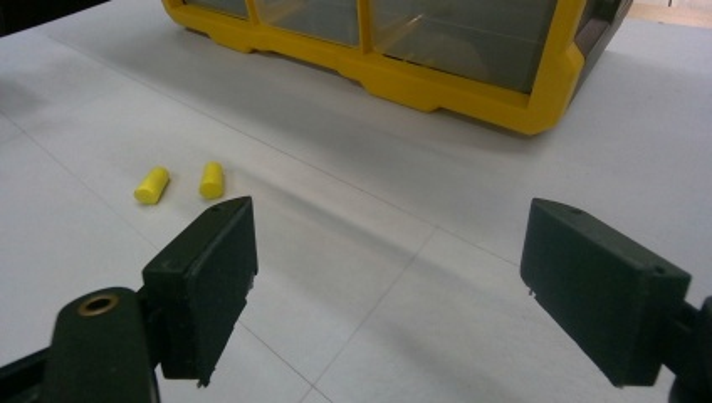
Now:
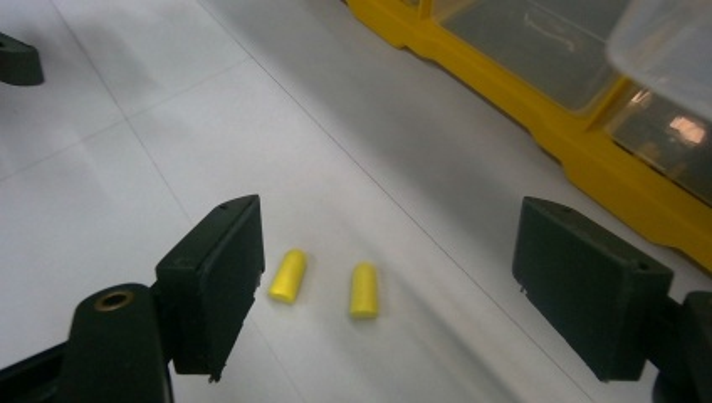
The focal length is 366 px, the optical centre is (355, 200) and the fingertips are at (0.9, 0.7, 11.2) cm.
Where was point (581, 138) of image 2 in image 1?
[363, 58]
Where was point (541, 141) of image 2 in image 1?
[346, 74]
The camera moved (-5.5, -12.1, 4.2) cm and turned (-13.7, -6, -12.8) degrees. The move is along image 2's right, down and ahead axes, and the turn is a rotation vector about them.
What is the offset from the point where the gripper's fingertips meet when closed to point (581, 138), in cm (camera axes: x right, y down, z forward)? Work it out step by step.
Same point in image 1: (363, 58)
Lens distortion: small
With the camera's turn undone = (363, 58) rotated by (13.7, 6, 12.8) degrees = (452, -46)
Shift in y = -46 − 138 = -184 px
Pixels from centre = -46 − 200 = -246 px
Depth = (focal length × move down − pixels from centre × move ahead) / shift = (366 × (-12.1) − (-246) × 4.2) / (-184) = (-4428.6 − (-1033.2)) / (-184) = -3395.4 / (-184) = 18.5 cm
Right of the camera = (x − centre x) × depth / focal length = (581 − 355) × 18.5 / 366 = 11.4 cm
Down from the camera = (y − centre y) × depth / focal length = (138 − 200) × 18.5 / 366 = -3.1 cm
Offset = (right, down, depth) − fingertips = (11.4, -3.1, 18.5) − (0.9, 0.7, 11.2) = (10.5, -3.8, 7.3) cm
Is that point where the fingertips would close? no
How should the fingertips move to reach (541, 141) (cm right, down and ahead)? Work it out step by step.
Same point in image 1: (346, 74)
Lens distortion: small
With the camera's turn undone = (346, 74) rotated by (13.7, 6, 12.8) degrees = (428, -30)
Shift in y = -30 − 141 = -171 px
Pixels from centre = -30 − 200 = -230 px
Depth = (focal length × move down − pixels from centre × move ahead) / shift = (366 × (-12.1) − (-230) × 4.2) / (-171) = (-4428.6 − (-966)) / (-171) = -3462.6 / (-171) = 20.2 cm
Right of the camera = (x − centre x) × depth / focal length = (541 − 355) × 20.2 / 366 = 10.3 cm
Down from the camera = (y − centre y) × depth / focal length = (141 − 200) × 20.2 / 366 = -3.3 cm
Offset = (right, down, depth) − fingertips = (10.3, -3.3, 20.2) − (0.9, 0.7, 11.2) = (9.4, -4.0, 9.0) cm
Is that point where the fingertips would close? no
